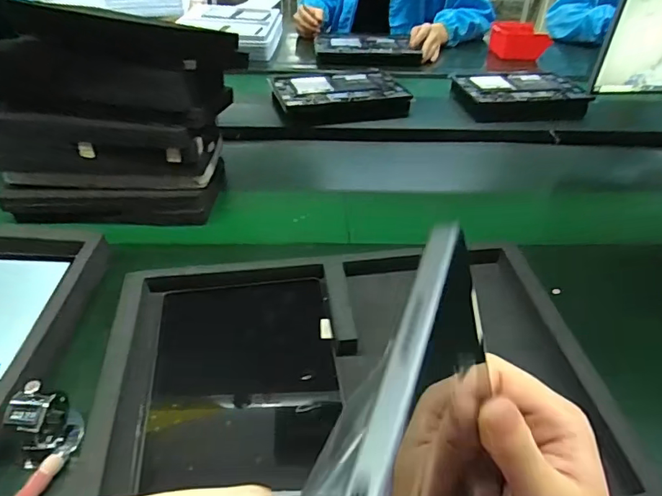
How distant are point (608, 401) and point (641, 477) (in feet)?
0.21

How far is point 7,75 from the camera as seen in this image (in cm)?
59.3

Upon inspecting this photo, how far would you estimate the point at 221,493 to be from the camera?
0.378 feet

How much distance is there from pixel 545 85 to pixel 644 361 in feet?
2.35

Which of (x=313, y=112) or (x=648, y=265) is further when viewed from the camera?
(x=313, y=112)

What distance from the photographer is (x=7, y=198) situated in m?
0.61

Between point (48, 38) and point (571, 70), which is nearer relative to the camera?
point (48, 38)

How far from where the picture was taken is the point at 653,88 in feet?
2.82

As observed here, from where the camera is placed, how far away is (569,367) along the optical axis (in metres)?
0.44

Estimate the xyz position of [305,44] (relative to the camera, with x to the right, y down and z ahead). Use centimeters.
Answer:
(-7.4, -60.3, 144.0)

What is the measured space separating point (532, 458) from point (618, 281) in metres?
0.70

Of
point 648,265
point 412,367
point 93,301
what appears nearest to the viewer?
point 412,367

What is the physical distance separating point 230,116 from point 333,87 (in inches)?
12.13

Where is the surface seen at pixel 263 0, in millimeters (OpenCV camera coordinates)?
(-186, -687, 1351)

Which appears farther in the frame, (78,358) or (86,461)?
(78,358)

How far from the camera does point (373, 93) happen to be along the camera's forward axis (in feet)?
3.28

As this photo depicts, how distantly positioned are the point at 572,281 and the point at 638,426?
0.28 metres

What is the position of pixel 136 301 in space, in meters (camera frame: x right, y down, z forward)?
(-0.191, 0.052, 0.485)

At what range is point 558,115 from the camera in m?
1.07

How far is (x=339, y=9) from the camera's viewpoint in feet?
5.26

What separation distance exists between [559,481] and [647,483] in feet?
0.79

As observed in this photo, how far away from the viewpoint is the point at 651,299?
682mm

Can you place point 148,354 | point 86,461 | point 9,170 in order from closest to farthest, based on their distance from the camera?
point 86,461
point 148,354
point 9,170
